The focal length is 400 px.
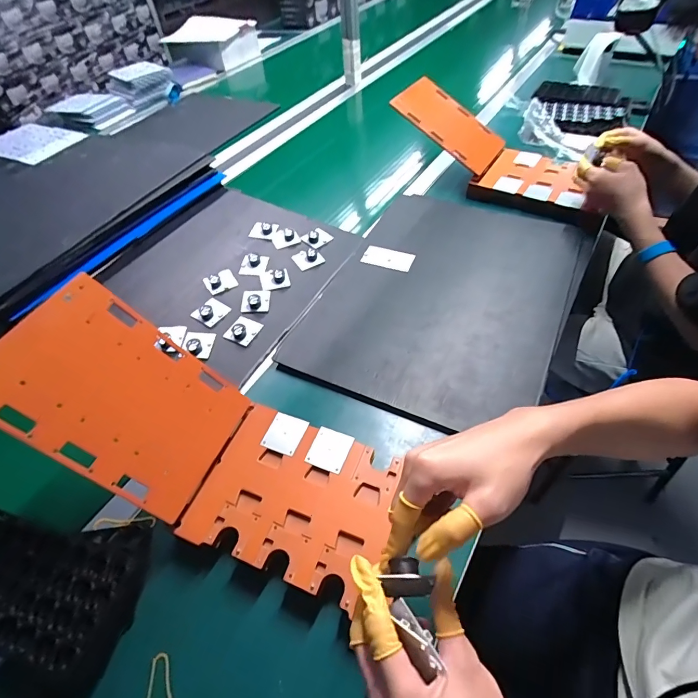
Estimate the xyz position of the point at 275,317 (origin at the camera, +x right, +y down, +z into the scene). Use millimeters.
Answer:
(-119, -52, 655)

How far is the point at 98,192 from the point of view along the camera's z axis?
793mm

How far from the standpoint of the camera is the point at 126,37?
6.398 ft

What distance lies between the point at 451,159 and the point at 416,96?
5.30 inches

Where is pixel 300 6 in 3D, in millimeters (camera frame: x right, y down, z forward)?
(-189, -1345, 1586)

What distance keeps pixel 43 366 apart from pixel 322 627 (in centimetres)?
36.8

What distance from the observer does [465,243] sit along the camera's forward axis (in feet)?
2.331

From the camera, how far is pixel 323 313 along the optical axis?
26.19 inches

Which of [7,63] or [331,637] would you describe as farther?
[7,63]

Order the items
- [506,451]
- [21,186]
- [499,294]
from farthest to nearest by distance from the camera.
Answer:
[21,186] → [499,294] → [506,451]

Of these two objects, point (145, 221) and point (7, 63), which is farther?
point (7, 63)

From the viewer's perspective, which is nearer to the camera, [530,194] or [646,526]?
[530,194]

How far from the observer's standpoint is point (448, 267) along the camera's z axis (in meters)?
0.679

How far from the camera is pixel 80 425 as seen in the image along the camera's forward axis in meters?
0.390

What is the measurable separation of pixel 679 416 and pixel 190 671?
19.82 inches

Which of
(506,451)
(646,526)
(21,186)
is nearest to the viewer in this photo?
(506,451)

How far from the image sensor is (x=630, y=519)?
0.963m

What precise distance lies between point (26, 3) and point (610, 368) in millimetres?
2432

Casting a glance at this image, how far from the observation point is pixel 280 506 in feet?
1.443

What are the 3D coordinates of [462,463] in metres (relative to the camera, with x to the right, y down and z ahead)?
(0.082, 0.082, 0.291)

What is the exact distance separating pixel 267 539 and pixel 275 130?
120.9 centimetres

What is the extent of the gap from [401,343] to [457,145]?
1.928 ft

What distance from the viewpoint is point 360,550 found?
407 millimetres
